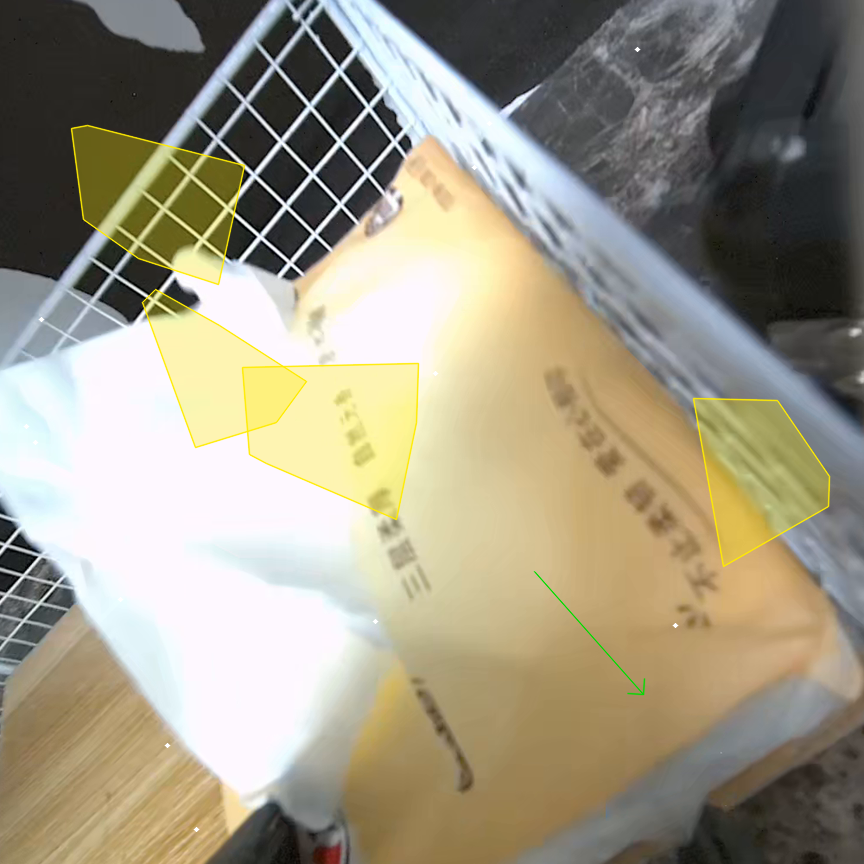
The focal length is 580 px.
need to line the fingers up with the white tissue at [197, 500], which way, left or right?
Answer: Left
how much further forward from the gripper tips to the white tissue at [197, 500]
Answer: 1.0 inches
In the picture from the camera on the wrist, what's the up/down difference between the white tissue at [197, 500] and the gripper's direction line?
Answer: 1.7 inches up
